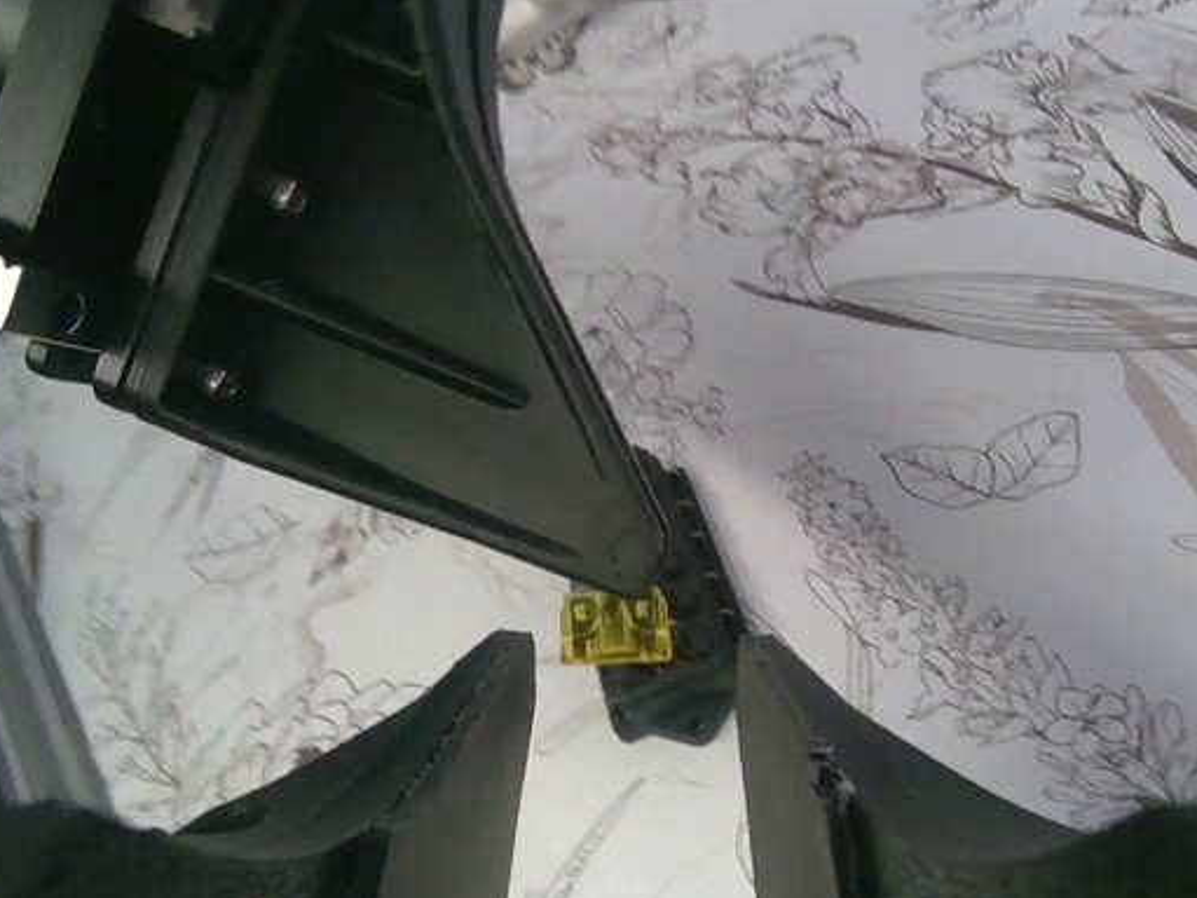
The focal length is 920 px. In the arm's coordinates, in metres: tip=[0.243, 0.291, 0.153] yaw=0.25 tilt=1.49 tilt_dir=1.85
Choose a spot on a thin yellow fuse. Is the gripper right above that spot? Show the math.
Thin yellow fuse: pixel (605, 629)
Spot straight below the gripper: (626, 674)
Gap right in the image ≈ -0.004 m
Gap up in the image ≈ 0.008 m
Image right, in the arm's axes = (cos(yaw), sin(yaw)) = (cos(0.25), sin(0.25)) = (0.969, 0.247)
Image up, in the arm's axes = (-sin(yaw), cos(yaw)) = (-0.247, 0.969)
Move = gap right · image right + gap up · image up = -0.004 · (0.969, 0.247) + 0.008 · (-0.247, 0.969) = (-0.006, 0.007) m
Goal = tip + move = (0.243, 0.291) + (-0.006, 0.007) = (0.237, 0.298) m
Length of the move = √((-0.006)² + 0.007²) = 0.009 m
Lined up (within 0.02 m)? 0.009 < 0.02, so yes
